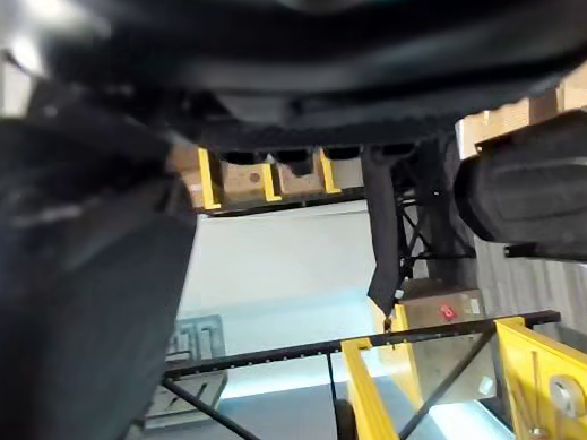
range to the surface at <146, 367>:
6.9cm
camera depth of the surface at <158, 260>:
6.4cm
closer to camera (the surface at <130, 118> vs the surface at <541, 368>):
the surface at <130, 118>
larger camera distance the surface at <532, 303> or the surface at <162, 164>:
the surface at <532, 303>
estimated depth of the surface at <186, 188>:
7.2cm
